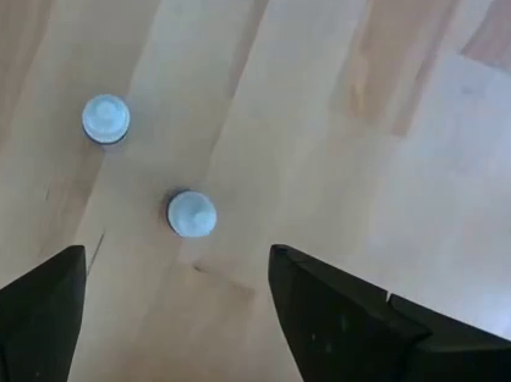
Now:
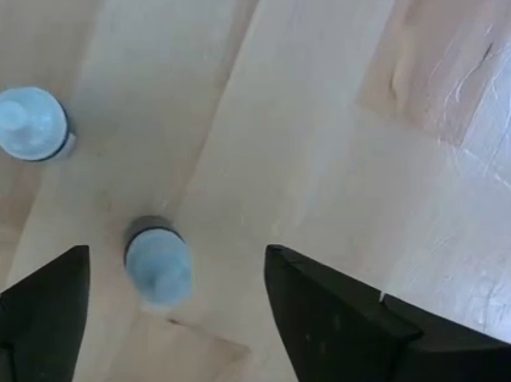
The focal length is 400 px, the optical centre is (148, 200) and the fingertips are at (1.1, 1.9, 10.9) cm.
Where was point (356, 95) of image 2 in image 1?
[328, 102]
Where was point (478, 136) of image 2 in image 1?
[418, 133]
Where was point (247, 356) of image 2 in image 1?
[255, 297]
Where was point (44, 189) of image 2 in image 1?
[104, 169]
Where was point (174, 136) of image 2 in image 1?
[198, 130]
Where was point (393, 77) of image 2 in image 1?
[354, 88]
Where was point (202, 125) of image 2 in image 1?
[218, 122]
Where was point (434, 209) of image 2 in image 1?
[389, 189]
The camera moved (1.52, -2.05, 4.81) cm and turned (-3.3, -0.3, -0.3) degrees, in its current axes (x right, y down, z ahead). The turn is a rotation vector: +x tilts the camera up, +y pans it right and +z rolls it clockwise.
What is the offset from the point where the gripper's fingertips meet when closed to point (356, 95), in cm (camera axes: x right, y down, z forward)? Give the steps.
Same point in image 1: (328, 102)
Lens distortion: small
With the camera's turn undone = (328, 102) rotated by (3.3, 0.3, 0.3) degrees = (334, 78)
Parallax in x = 334 - 356 = -22 px
Pixels from centre = 334 - 148 = 186 px
Depth = (focal length · move right - pixels from centre · move ahead) / parallax = (400 · 1.52 - 186 · 4.81) / (-22) = (608 - 894.66) / (-22) = -286.66 / (-22) = 13.0 cm
Right of the camera = (x - centre x) · depth / focal length = (356 - 148) · 13.0 / 400 = 6.8 cm
Down from the camera = (y - centre y) · depth / focal length = (95 - 200) · 13.0 / 400 = -3.4 cm
From the fingertips = (right, down, depth) - fingertips = (6.8, -3.4, 13.0) - (1.1, 1.9, 10.9) = (5.7, -5.3, 2.1) cm
Between the fingers? no
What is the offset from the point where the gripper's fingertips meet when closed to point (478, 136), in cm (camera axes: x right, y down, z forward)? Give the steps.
Same point in image 1: (418, 133)
Lens distortion: small
With the camera's turn undone = (418, 133) rotated by (3.3, 0.3, 0.3) degrees = (425, 110)
Parallax in x = 425 - 478 = -53 px
Pixels from centre = 425 - 148 = 277 px
Depth = (focal length · move right - pixels from centre · move ahead) / parallax = (400 · 1.52 - 277 · 4.81) / (-53) = (608 - 1332.37) / (-53) = -724.37 / (-53) = 13.7 cm
Right of the camera ≈ 11.5 cm
Down from the camera ≈ -2.2 cm
From the fingertips = (right, down, depth) - fingertips = (11.5, -2.2, 13.7) - (1.1, 1.9, 10.9) = (10.4, -4.1, 2.8) cm
Between the fingers? no
